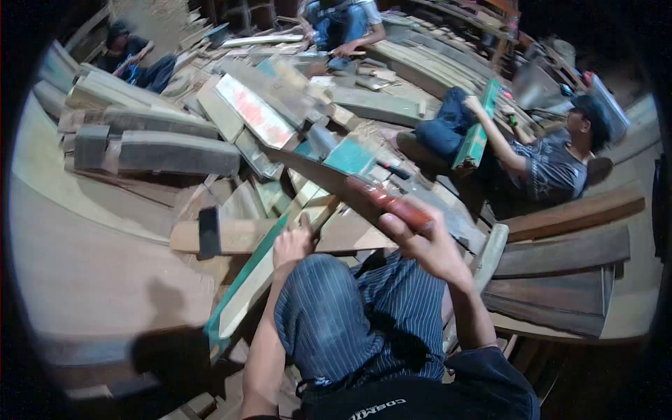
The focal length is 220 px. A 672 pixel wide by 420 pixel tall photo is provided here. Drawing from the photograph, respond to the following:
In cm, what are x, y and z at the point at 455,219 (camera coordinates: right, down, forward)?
(46.9, 4.5, 79.6)

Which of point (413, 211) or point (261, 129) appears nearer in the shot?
point (413, 211)

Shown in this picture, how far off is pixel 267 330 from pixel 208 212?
1.629 feet

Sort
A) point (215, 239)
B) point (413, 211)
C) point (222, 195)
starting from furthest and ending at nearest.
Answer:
point (222, 195)
point (215, 239)
point (413, 211)

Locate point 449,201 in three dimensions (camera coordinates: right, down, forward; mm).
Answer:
(460, -29, 829)

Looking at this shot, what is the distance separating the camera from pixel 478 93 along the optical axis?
102.0 cm

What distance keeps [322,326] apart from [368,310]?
0.32 m

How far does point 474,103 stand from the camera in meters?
0.71

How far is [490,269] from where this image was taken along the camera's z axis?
1.829 feet

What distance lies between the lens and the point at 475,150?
25.20 inches

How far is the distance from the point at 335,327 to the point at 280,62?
1253 millimetres

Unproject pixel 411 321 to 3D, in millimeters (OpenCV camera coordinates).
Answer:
(179, 287, 472)

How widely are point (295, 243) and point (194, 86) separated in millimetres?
1455

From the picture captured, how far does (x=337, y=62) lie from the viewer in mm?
1105

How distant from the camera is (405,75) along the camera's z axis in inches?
45.94

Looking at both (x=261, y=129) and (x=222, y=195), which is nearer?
(x=261, y=129)

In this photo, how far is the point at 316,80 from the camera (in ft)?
3.38

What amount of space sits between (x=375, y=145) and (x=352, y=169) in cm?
44.0

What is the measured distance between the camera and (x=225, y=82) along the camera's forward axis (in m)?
0.87

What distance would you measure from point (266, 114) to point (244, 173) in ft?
0.88

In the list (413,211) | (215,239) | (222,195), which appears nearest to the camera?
(413,211)

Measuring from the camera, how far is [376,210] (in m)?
0.29
